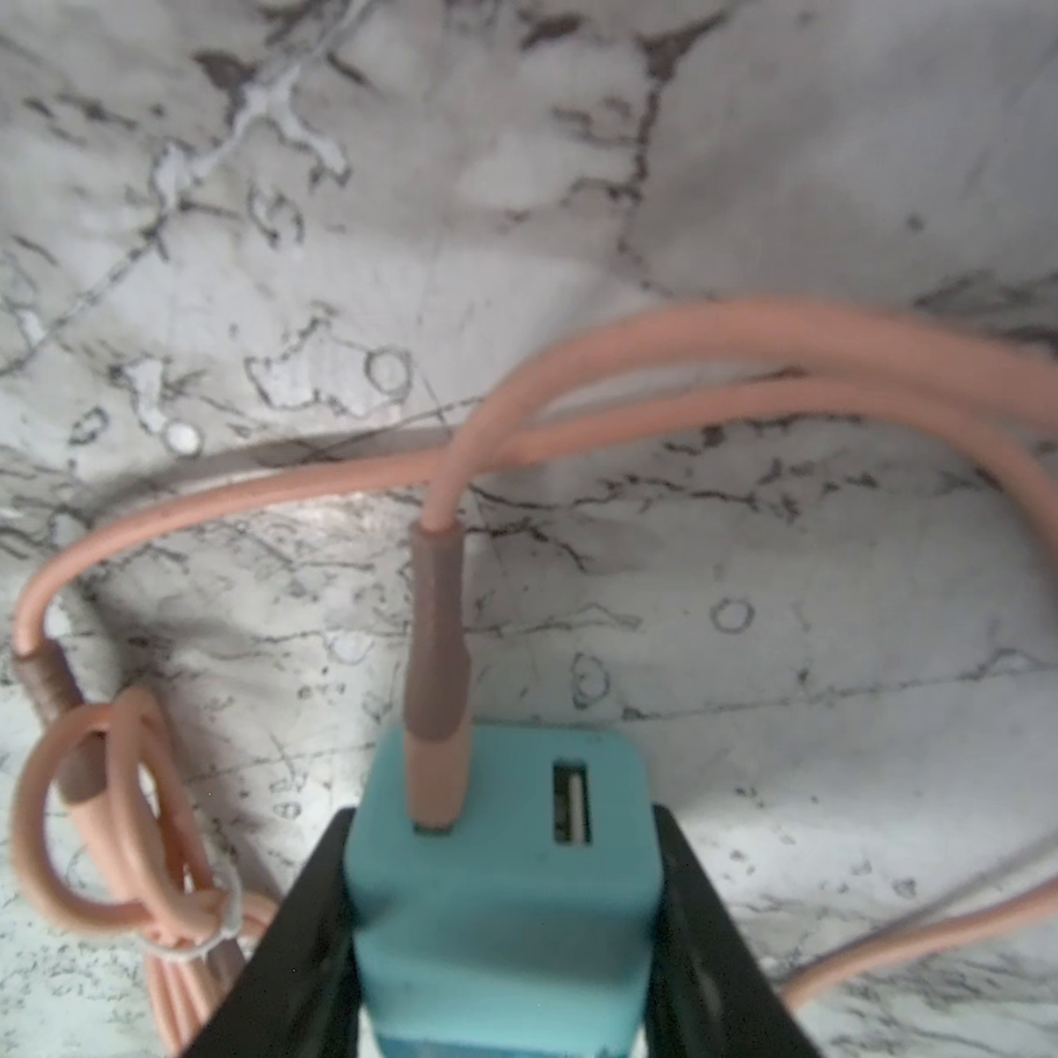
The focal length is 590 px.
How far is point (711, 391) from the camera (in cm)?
6.7
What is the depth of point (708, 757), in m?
0.093
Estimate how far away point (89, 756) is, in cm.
9.2
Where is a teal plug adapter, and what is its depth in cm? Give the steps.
Position in the image: (507, 912)
Edge pixels: (349, 891), (661, 891)
Size in the image = 661 - 349 = 312 px
Physical size ≈ 4.0 cm
Distance from the camera = focal length · physical size / size in the image = 590 · 4.0 / 312 = 7.6 cm
